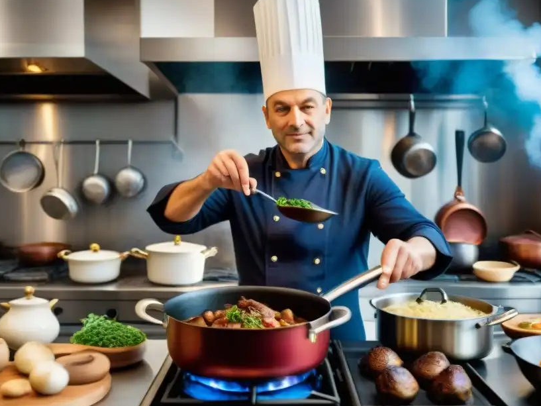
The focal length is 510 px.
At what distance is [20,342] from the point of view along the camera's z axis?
53.4 inches

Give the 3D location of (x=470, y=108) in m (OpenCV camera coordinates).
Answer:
(1.31, -0.61, 3.27)

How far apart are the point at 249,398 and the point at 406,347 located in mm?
417

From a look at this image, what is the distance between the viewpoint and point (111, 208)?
3380mm

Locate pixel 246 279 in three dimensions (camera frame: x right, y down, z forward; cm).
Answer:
(-9, 30, 200)

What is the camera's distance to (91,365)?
1.14m

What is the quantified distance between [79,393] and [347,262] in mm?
1121

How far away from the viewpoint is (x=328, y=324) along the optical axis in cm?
102

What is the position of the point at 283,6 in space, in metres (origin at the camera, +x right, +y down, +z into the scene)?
(0.05, -0.77, 1.99)

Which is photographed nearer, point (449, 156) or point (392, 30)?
point (392, 30)

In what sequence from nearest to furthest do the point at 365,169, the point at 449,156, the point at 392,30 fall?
the point at 365,169 → the point at 392,30 → the point at 449,156

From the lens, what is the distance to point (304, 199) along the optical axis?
193cm

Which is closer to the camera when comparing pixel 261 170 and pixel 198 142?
pixel 261 170

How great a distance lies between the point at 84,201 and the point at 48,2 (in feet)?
4.22

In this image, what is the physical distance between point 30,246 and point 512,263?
9.32 ft

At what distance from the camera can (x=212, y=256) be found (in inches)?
132

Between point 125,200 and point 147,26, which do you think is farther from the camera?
point 125,200

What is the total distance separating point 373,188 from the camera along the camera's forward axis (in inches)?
75.3

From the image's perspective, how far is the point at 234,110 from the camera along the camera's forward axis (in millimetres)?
3342

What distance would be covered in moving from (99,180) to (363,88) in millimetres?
1764

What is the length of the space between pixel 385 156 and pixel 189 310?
2.28 metres

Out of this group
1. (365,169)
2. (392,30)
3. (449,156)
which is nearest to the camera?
(365,169)

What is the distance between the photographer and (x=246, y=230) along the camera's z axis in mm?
1981
